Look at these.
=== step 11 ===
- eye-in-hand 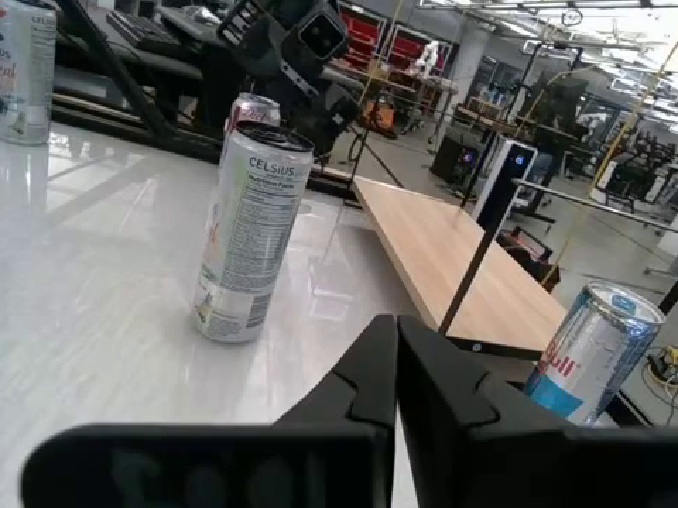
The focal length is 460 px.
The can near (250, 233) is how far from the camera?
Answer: 30.5 cm
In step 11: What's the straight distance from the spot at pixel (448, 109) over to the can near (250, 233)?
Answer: 451.6 cm
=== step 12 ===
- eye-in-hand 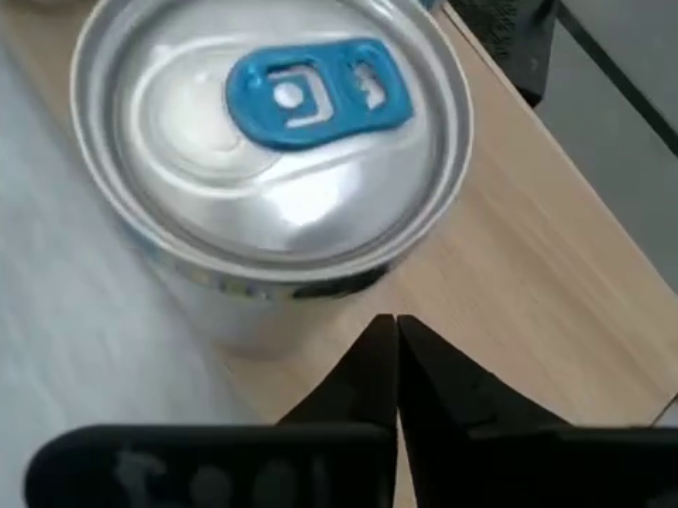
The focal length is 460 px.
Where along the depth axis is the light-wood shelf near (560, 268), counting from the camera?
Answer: 22.1 cm
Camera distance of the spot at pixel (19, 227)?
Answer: 22.6 cm
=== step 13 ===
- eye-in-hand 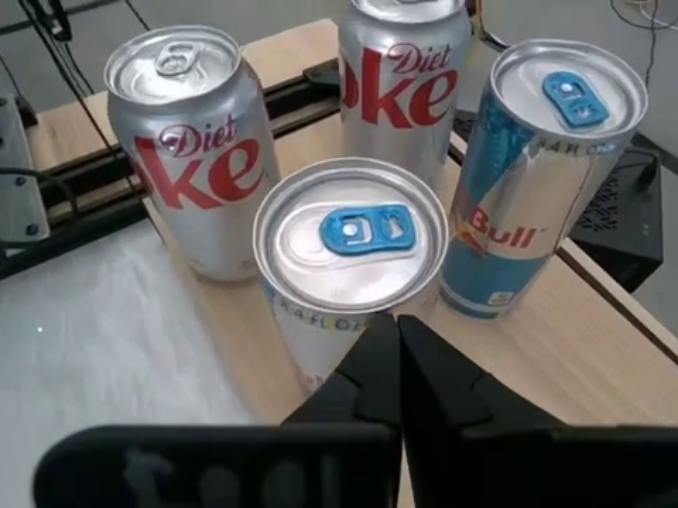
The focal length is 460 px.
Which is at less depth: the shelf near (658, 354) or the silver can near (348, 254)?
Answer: The silver can
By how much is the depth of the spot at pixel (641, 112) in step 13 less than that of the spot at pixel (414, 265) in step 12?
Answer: 5.7 cm
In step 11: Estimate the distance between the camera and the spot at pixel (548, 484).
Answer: 3.9 cm
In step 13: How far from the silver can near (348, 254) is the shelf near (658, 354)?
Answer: 20.4 cm
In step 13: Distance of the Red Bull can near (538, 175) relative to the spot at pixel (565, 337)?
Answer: 12.9 cm
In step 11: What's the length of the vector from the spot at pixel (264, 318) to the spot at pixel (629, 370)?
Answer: 26.1 cm
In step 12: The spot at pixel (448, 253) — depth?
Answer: 21.2 cm
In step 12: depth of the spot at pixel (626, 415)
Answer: 20.5 cm
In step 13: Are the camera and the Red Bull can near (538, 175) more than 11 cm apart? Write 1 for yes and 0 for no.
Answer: 1
